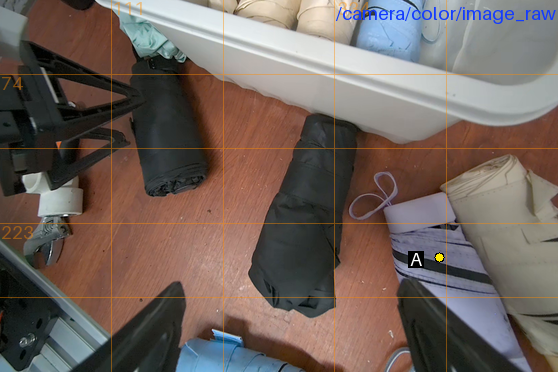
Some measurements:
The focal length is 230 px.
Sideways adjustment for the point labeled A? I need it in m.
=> 0.113 m right
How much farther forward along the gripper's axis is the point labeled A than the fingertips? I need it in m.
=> About 0.071 m
